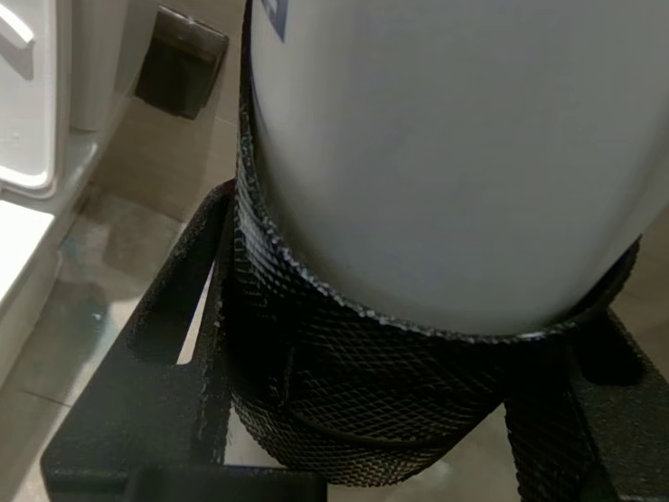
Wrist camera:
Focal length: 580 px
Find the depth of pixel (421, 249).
63 millimetres

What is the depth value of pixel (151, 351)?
82 millimetres

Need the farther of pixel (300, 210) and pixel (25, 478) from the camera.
pixel (25, 478)

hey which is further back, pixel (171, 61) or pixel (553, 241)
pixel (171, 61)

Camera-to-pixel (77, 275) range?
942 millimetres

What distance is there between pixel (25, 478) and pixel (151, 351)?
809 millimetres

